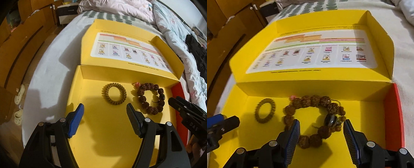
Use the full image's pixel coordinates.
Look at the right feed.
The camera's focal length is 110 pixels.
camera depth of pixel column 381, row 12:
347 millimetres
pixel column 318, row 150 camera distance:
151 millimetres
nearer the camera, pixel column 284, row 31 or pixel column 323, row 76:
pixel column 323, row 76
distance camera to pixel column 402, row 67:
189 millimetres
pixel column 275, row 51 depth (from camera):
279 millimetres
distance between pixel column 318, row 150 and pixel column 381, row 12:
535 millimetres
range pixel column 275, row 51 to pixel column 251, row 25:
1264 millimetres
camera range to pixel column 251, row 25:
1159 millimetres
